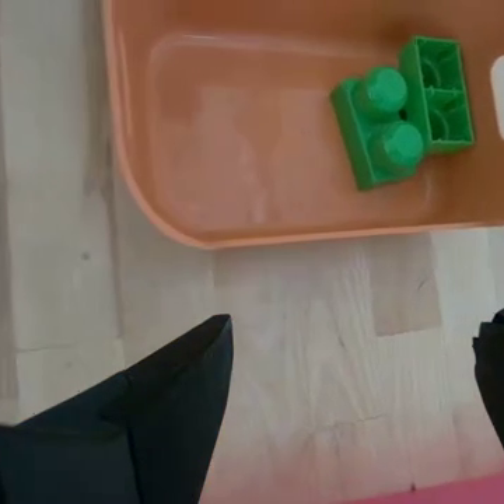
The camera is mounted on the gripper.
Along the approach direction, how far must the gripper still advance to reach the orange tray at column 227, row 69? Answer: 17.9 cm
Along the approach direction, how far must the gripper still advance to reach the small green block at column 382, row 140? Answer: 15.4 cm
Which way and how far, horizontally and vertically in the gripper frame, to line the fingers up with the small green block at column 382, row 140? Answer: right: 3.1 cm, then up: 2.7 cm
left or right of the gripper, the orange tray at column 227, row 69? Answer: left
